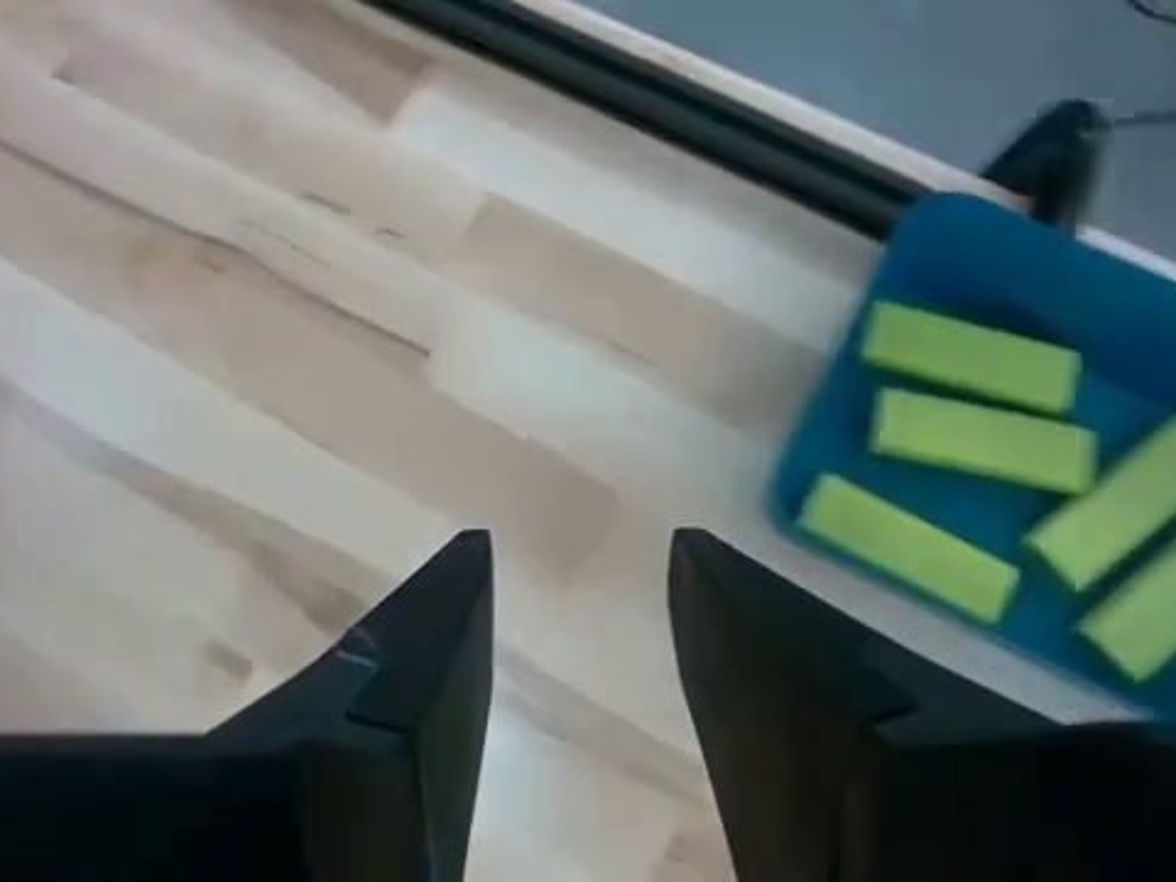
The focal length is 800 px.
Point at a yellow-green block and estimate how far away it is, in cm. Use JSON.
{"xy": [861, 525], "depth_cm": 29.4}
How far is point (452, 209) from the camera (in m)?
0.344
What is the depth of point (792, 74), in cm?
122.1
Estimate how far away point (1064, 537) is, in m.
0.284
